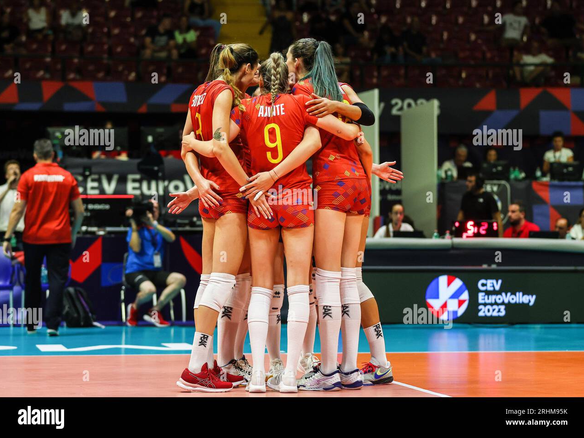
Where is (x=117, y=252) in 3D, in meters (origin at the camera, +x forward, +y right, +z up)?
(9.49, -2.12, -0.40)

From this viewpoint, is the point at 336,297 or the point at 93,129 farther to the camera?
the point at 93,129

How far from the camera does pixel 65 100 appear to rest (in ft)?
44.3

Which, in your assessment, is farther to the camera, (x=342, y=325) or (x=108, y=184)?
(x=108, y=184)

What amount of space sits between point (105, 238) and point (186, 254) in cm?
100

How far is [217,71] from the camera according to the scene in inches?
185

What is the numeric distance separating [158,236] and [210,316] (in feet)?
16.1

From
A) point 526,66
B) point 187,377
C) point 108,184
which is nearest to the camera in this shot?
point 187,377

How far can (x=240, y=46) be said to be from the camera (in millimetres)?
4637

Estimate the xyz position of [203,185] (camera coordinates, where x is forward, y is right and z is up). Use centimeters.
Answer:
(449, -51, 19)

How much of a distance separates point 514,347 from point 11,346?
4.64m

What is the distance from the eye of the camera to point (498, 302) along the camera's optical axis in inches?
364

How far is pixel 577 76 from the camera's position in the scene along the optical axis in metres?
15.0

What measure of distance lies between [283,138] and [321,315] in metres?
1.05

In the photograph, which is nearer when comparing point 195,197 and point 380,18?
point 195,197

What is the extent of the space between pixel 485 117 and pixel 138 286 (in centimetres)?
808

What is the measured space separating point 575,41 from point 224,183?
13.1 meters

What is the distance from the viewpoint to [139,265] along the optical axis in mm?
9127

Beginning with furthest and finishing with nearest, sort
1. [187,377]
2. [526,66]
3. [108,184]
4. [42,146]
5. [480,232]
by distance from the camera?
1. [526,66]
2. [108,184]
3. [480,232]
4. [42,146]
5. [187,377]

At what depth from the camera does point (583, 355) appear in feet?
21.4

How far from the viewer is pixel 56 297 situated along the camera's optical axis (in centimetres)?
812

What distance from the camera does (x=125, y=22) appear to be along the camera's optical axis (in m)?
15.4

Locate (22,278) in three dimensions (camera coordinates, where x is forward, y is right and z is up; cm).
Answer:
(959, -331, -74)
